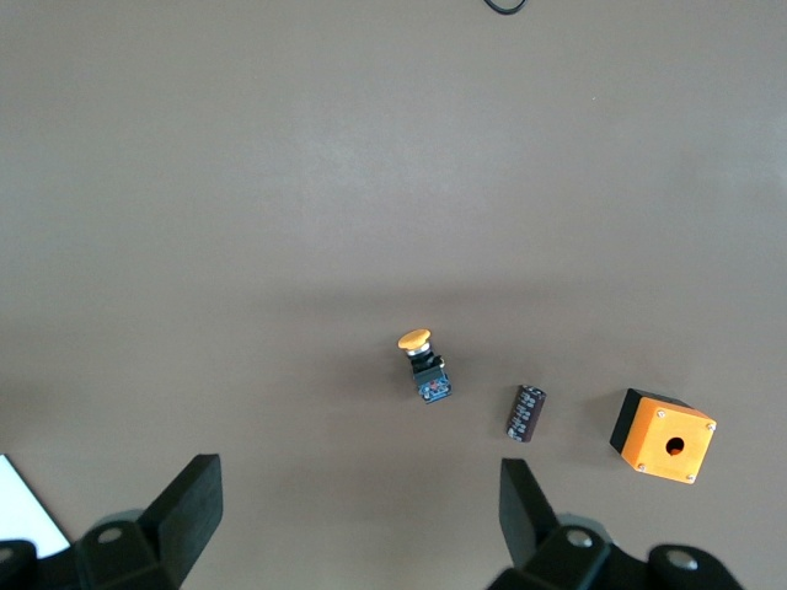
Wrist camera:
aligned with the orange-capped button within 4.7cm? Write 1 for yes and 0 for no. 0
Along the tool's pointing axis, how far past the tip is the orange-capped button (cm)? 37.4
